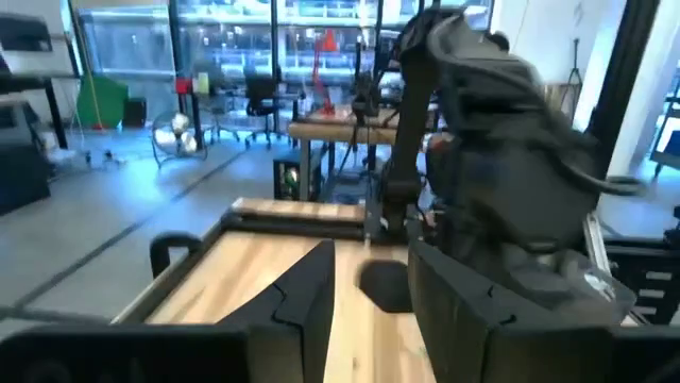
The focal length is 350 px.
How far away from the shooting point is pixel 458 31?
1.190 ft

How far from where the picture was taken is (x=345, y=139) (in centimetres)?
198.5

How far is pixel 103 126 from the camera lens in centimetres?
415.7

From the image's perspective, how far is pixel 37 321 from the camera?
163.5 cm

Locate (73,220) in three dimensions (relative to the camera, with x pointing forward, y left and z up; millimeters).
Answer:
(2633, 2076, -200)

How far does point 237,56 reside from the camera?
4.260 metres

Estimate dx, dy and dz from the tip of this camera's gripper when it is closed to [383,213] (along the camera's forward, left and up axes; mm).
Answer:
(623, -76, -20)

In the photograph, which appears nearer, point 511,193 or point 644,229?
point 511,193

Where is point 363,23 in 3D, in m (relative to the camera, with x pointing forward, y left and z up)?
(4.032, -0.255, 2.009)

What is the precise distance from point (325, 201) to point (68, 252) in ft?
5.689

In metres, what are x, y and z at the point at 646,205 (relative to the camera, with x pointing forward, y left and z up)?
(3.071, -2.746, -0.099)

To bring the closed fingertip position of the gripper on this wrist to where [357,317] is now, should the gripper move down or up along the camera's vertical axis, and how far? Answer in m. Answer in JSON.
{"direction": "down", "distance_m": 0.163}

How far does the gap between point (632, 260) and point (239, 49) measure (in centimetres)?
445.2

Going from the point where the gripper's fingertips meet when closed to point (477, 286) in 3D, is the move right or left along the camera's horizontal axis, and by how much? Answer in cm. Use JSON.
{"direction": "right", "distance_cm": 1.9}

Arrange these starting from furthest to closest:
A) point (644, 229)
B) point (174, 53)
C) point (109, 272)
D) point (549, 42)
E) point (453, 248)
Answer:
point (174, 53), point (549, 42), point (644, 229), point (109, 272), point (453, 248)

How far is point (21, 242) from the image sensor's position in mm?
2321

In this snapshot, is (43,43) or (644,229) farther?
(43,43)

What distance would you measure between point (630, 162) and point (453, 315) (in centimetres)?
487.6

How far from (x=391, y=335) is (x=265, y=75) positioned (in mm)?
4086

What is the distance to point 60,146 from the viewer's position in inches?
148.37

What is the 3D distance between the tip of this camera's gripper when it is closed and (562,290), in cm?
20.9

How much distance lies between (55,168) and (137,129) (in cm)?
114.6

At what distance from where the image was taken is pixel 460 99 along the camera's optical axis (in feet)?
0.891

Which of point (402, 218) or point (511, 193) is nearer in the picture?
point (511, 193)

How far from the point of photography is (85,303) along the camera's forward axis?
5.766 ft

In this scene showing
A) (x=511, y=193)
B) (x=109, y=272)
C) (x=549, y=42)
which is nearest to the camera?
(x=511, y=193)

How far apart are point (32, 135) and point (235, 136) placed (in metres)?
2.042
